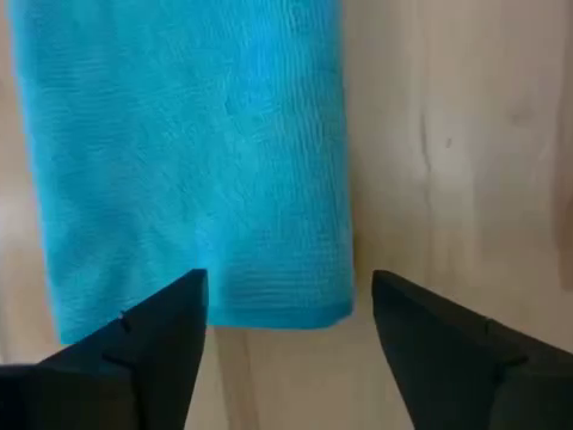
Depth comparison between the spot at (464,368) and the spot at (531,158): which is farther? spot at (531,158)
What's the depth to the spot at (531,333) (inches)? 5.2
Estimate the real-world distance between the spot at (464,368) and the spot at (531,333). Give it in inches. 3.3
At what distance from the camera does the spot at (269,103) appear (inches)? 4.5
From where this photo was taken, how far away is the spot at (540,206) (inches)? 5.0
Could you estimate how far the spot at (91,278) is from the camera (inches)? 5.1
